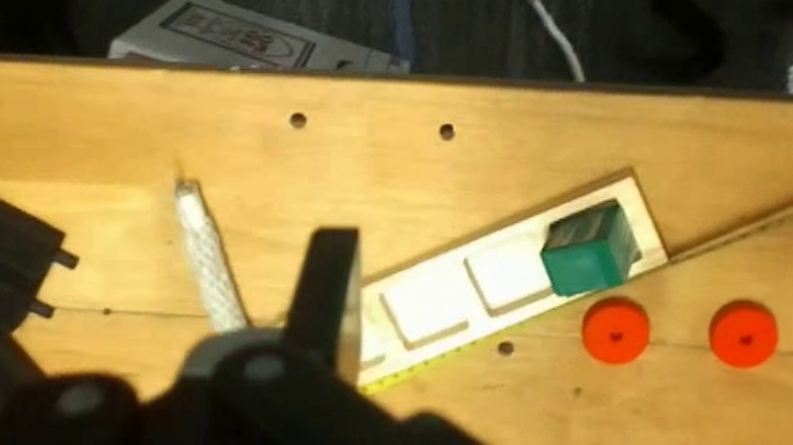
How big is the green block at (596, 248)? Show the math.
True size ≈ 5.0 cm
Edges: (544, 266), (633, 236)
Apparent size = √((633 - 544)² + (266 - 236)²) = 94 px
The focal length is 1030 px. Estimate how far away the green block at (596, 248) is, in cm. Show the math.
Distance from the camera = focal length × true size / apparent size = 1030 × 5.0 / 94 = 54.8 cm
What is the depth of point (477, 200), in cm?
56.5
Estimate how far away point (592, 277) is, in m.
0.526
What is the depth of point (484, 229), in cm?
56.9
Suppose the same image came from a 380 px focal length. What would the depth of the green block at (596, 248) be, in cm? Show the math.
Distance from the camera = focal length × true size / apparent size = 380 × 5.0 / 94 = 20.2 cm
